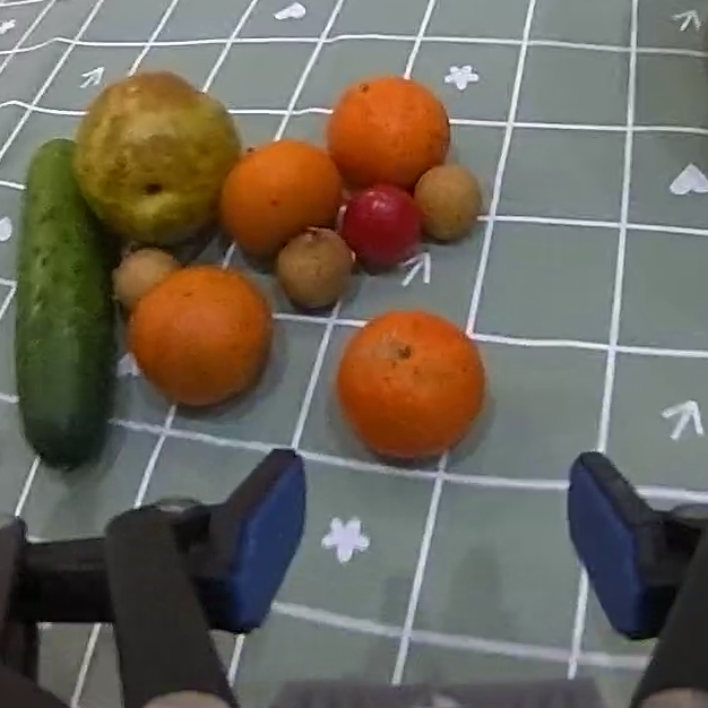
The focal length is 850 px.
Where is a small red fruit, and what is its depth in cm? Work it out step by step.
Location: (378, 224)
Edges: (359, 191), (405, 258)
Apparent span = √((405 - 359)² + (258 - 191)²) = 81 px
Physical span ≈ 2.8 cm
Distance = focal length · physical span / apparent span = 850 · 2.8 / 81 = 29.4 cm
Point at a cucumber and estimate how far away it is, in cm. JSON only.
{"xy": [63, 249], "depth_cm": 28.2}
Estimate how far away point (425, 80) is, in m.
0.355
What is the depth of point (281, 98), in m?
0.361
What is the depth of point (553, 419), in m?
0.257
